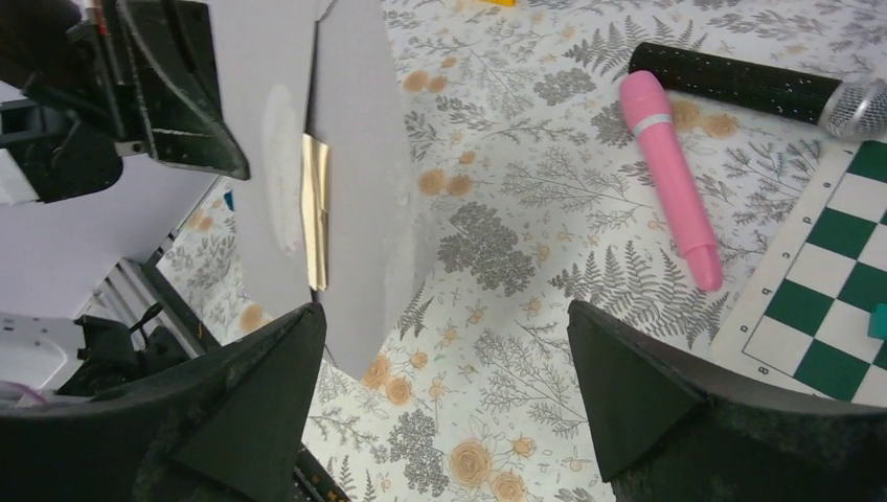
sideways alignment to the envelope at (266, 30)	left: 9cm
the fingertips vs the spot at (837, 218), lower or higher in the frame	lower
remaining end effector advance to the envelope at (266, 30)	15cm
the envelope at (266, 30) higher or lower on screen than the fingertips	higher
